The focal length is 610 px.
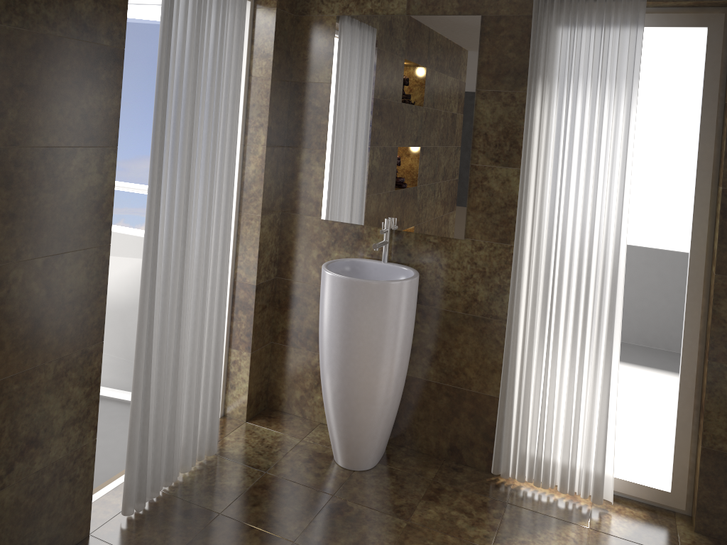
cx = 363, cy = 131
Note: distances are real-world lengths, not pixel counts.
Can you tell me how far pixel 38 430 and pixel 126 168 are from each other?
1.56 metres

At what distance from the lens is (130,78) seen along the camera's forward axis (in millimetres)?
3345

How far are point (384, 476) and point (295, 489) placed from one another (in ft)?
1.35

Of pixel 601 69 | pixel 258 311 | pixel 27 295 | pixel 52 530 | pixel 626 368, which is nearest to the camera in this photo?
pixel 27 295

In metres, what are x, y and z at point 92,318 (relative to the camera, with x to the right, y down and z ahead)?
(-0.97, 0.67, 2.19)

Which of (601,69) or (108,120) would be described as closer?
(108,120)

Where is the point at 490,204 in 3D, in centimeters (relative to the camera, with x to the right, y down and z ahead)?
(60, 35, 290)

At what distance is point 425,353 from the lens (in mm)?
3003

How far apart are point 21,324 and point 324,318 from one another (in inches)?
49.7

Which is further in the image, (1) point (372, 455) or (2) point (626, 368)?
(2) point (626, 368)

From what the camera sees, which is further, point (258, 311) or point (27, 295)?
point (258, 311)

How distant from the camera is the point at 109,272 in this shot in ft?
11.0

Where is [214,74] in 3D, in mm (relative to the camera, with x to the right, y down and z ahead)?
(-644, -244, 2646)

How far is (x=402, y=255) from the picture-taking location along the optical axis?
10.0 feet

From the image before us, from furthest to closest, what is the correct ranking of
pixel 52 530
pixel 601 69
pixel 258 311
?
1. pixel 258 311
2. pixel 601 69
3. pixel 52 530

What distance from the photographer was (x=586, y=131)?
8.96 feet

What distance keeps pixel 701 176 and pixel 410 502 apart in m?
1.86

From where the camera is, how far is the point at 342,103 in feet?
10.5

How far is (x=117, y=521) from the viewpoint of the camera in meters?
2.33

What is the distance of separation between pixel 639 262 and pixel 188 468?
381cm

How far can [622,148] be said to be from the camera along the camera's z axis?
2637mm

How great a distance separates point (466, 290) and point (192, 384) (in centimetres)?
130

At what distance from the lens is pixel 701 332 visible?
2646mm
